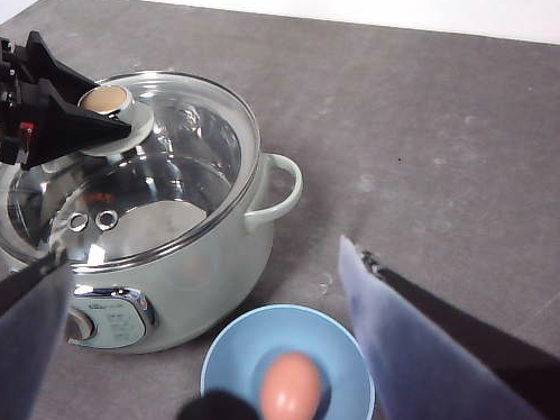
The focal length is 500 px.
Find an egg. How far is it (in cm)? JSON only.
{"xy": [291, 392], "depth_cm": 36.3}
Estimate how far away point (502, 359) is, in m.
0.080
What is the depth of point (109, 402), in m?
0.413
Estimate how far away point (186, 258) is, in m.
0.361
